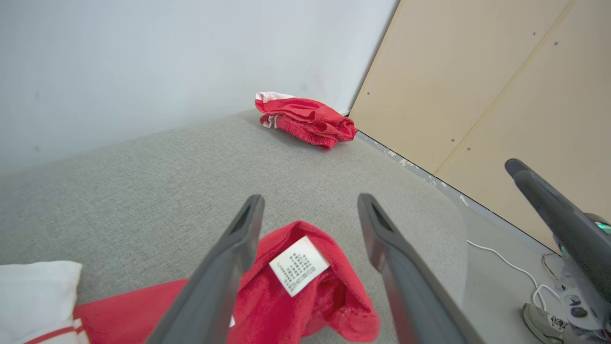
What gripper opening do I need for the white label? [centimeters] 2.9
